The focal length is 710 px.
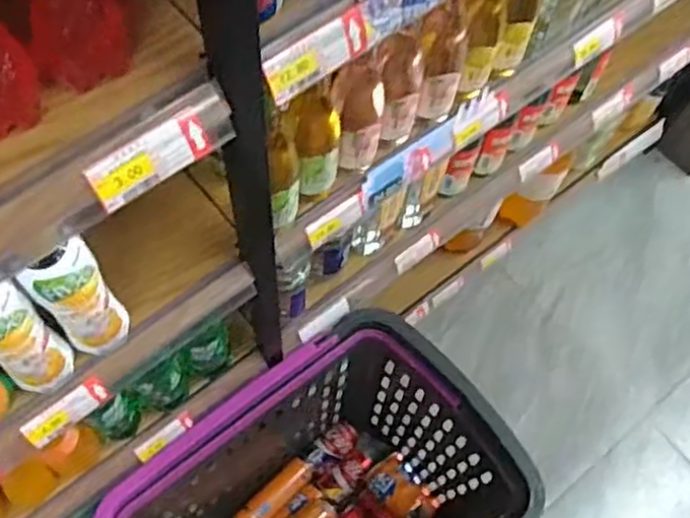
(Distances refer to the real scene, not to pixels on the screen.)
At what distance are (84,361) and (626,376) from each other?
4.288 feet

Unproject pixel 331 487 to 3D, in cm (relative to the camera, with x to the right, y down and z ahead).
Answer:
(-2.8, 45.1, 137.3)

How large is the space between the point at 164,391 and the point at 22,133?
1.607 feet

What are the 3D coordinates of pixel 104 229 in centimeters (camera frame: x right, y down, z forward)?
(-27.3, -3.2, 80.9)

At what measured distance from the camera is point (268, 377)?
1093 millimetres

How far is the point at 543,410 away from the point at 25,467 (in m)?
1.119

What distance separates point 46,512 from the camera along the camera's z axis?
0.962m

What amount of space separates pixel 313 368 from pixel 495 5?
582 mm

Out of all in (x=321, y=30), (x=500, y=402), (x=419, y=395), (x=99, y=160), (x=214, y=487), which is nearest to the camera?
(x=99, y=160)

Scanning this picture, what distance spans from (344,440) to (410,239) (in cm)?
47.7

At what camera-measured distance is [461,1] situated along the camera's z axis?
781 mm

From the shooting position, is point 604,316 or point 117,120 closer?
point 117,120

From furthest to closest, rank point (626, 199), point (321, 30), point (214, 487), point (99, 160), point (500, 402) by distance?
1. point (626, 199)
2. point (500, 402)
3. point (214, 487)
4. point (321, 30)
5. point (99, 160)

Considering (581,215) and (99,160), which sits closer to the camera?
(99,160)

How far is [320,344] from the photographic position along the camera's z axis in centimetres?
112.7

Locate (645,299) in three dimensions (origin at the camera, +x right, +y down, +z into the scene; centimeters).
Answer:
(72.1, 10.0, 173.5)

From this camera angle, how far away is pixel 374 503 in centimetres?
135.6

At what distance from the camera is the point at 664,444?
1619mm

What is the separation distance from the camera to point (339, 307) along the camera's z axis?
44.99 inches

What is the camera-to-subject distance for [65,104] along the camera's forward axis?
0.523 m

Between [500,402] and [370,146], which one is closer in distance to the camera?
[370,146]

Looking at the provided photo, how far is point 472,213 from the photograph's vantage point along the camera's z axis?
127.7cm

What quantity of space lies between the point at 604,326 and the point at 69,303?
1.374 m
